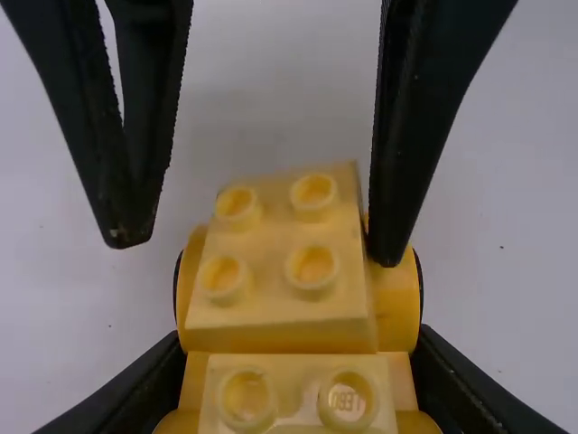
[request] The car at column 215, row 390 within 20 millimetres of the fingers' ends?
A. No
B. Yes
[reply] A.
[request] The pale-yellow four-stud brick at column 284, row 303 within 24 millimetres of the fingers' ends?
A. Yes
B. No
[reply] B.
